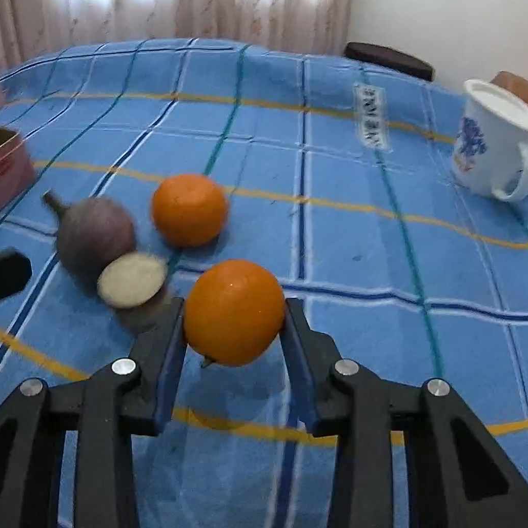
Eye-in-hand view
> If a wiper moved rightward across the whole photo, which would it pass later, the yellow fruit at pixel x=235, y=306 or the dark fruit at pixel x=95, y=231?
The yellow fruit.
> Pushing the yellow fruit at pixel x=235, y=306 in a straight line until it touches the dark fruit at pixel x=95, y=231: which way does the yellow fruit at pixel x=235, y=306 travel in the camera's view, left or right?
Left.
